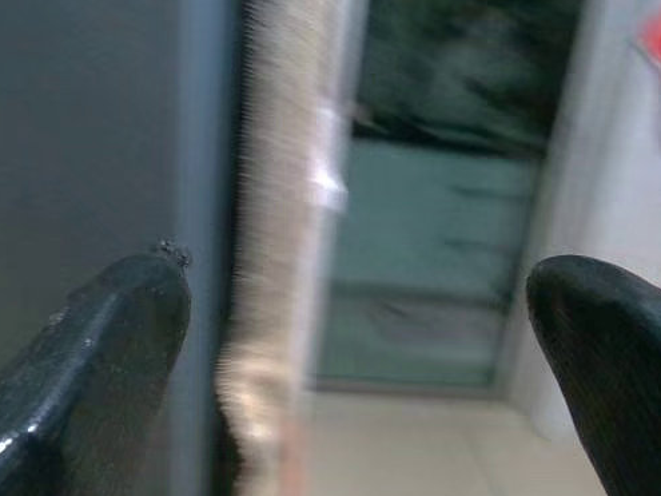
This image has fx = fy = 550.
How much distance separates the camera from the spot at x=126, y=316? 7.3 cm
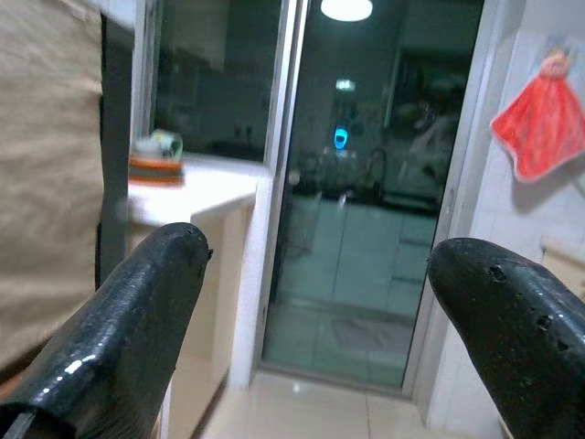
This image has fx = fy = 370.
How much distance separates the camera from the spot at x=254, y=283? 117.4 cm
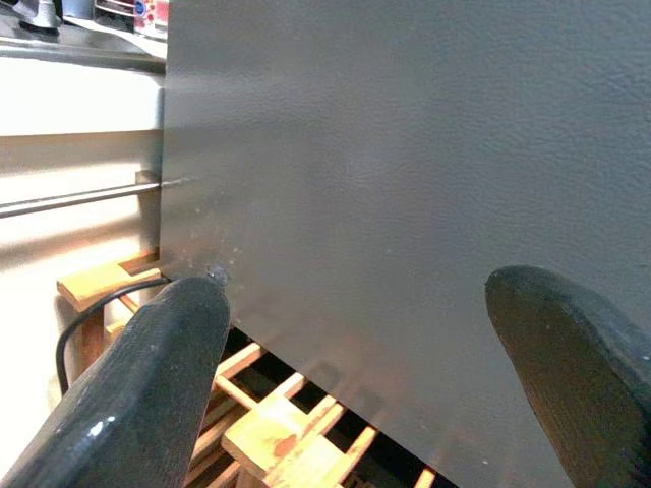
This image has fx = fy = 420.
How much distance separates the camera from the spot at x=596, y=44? 16.3 cm
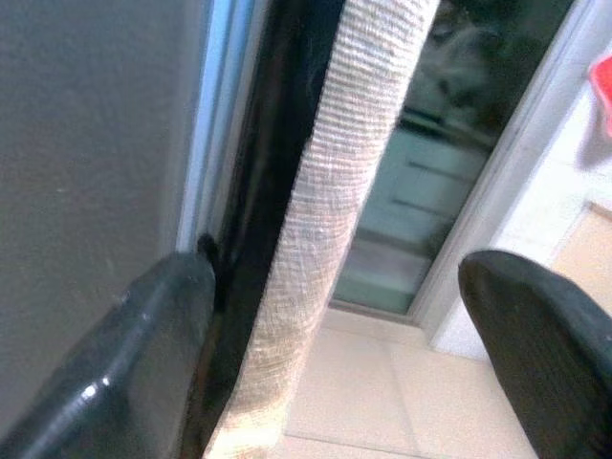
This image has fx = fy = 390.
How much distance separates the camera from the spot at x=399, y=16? 7.1 cm
